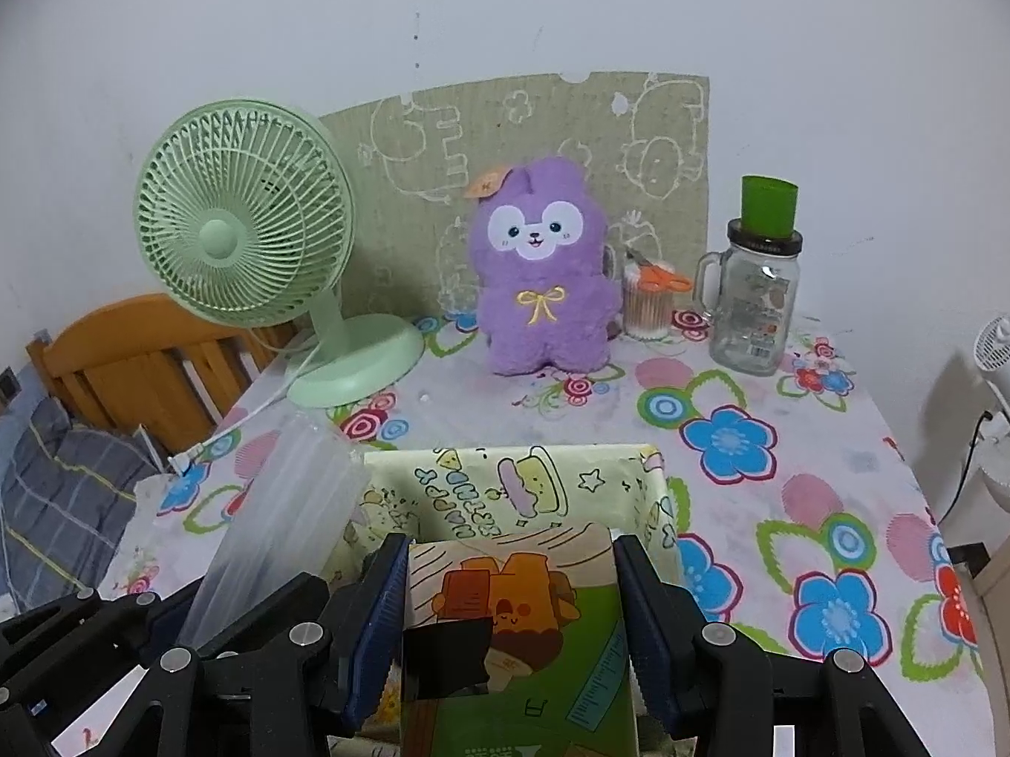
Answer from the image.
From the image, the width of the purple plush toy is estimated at 0.123 m.
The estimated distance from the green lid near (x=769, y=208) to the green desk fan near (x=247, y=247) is 0.429 m.
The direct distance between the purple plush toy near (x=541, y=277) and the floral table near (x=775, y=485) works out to 0.268 m.
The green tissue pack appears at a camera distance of 0.087 m.
